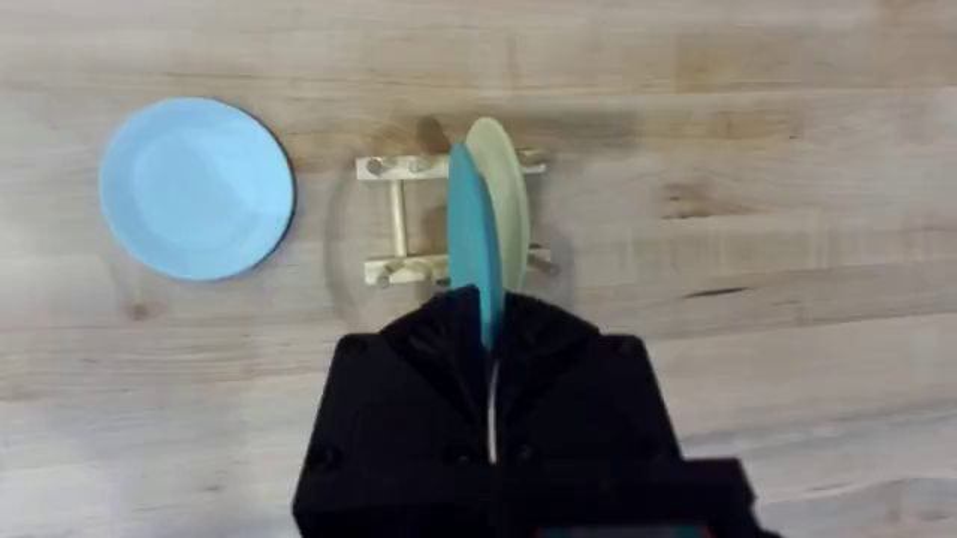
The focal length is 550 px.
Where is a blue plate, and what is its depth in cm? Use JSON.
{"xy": [198, 193], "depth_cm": 34.9}
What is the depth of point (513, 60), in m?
0.377
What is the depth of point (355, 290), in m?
0.376
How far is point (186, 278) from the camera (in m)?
0.357
